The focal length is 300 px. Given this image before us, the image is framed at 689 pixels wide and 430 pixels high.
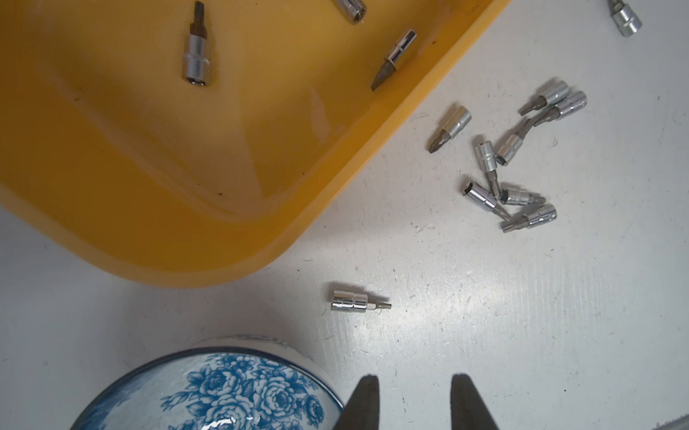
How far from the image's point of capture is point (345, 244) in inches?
7.40

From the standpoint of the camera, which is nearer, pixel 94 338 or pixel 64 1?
pixel 64 1

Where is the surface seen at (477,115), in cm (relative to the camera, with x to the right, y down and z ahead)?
(9.0, -6.2, 18.5)

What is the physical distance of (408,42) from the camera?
16.7 cm

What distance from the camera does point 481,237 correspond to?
19.4cm

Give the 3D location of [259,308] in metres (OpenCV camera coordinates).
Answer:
(-0.048, 0.052, 0.188)

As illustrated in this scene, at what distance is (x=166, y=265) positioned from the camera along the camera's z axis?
12.3 centimetres

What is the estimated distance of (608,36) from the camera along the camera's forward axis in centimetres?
18.6

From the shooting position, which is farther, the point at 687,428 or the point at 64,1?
the point at 687,428

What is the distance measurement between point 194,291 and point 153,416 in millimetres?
56

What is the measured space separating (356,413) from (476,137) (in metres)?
0.170

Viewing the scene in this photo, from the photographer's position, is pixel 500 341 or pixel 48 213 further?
pixel 500 341

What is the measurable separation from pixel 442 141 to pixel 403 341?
0.127m

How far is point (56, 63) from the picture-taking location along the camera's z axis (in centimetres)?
16.2

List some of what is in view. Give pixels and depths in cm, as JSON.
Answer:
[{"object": "blue-and-white patterned bowl", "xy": [209, 403], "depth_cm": 17.9}, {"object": "white desktop", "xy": [593, 298], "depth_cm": 20.7}]

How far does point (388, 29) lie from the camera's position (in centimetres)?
17.3

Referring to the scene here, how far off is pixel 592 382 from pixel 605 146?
17.7 centimetres

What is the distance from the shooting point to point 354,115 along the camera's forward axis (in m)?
0.177
